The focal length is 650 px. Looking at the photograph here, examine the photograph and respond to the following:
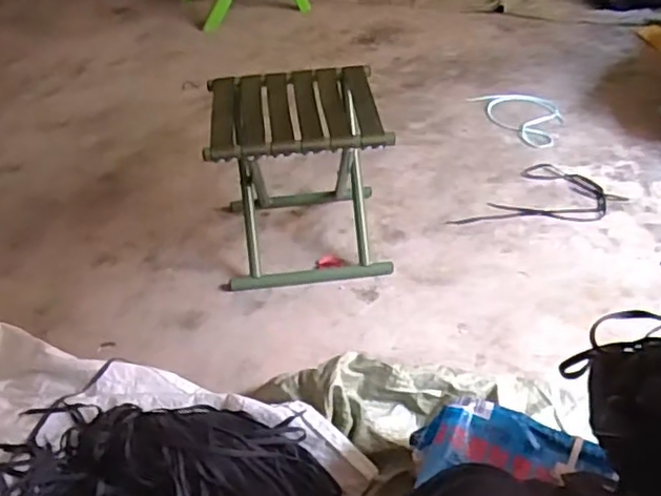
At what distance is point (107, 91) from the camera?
207.7cm

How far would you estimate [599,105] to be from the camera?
167.0 cm

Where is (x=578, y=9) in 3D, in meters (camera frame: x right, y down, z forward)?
(0.844, -0.810, 2.207)

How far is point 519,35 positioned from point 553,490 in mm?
1783

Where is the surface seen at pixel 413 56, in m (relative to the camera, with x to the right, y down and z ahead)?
(0.253, -0.585, 1.978)

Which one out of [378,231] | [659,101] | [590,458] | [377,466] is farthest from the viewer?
[659,101]

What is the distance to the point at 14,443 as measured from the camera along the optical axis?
37.87 inches

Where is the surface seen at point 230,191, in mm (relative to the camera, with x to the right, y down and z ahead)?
(-225, -127, 1462)

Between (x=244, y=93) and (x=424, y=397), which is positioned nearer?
(x=424, y=397)

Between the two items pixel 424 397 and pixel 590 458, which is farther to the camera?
pixel 424 397

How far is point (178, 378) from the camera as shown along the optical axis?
103.2 cm

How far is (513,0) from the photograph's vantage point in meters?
2.255

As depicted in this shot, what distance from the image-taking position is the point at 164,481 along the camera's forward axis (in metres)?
0.781

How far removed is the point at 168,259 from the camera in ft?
4.247

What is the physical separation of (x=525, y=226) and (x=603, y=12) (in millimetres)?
1244

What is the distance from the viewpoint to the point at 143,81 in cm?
207.6

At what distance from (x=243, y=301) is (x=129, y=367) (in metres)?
0.247

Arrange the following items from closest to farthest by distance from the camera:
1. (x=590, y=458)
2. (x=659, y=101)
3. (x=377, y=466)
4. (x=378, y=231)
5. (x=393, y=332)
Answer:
(x=590, y=458) → (x=377, y=466) → (x=393, y=332) → (x=378, y=231) → (x=659, y=101)

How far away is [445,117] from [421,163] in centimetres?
21.1

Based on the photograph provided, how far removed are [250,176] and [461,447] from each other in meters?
0.680

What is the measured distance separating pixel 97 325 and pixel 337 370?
0.518 metres

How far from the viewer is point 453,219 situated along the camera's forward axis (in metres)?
1.358
